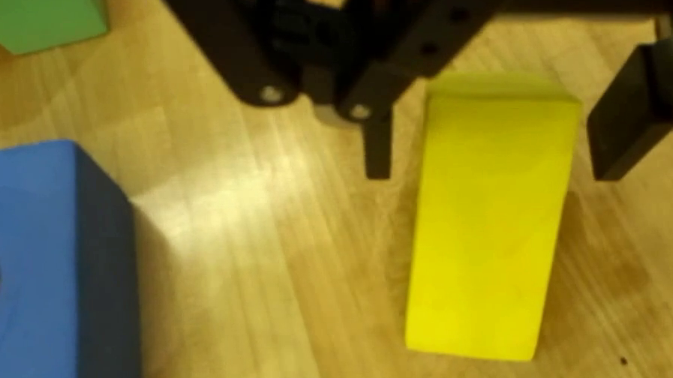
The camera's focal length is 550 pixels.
### How far off is the blue square block at (29, 298) from whoever took this picture?
1. 14.3 centimetres 2. 31.0 centimetres
1

### Looking at this photo, what's the depth of the spot at (63, 47)?
1. 6.0 centimetres 2. 22.9 centimetres 3. 44.8 centimetres 4. 11.7 centimetres
2

### Estimate how far from the lens the spot at (543, 377) is.
1. 69.1 centimetres 2. 16.0 centimetres 3. 42.4 centimetres 4. 26.0 centimetres
2

### Please compare the spot at (252, 148) and the spot at (97, 340) and say which is nearer to the camera.
1. the spot at (252, 148) 2. the spot at (97, 340)
2

### What's the distance from my viewpoint to the spot at (60, 202)?
1. 15.5 centimetres 2. 23.1 centimetres
1

### What's the z-distance of the spot at (381, 350) from the camera?
1. 80.4 centimetres 2. 28.2 centimetres 3. 16.7 centimetres 4. 47.6 centimetres
3

